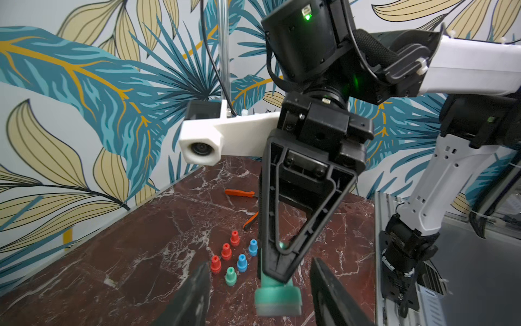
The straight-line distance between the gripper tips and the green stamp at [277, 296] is 0.7 inches.
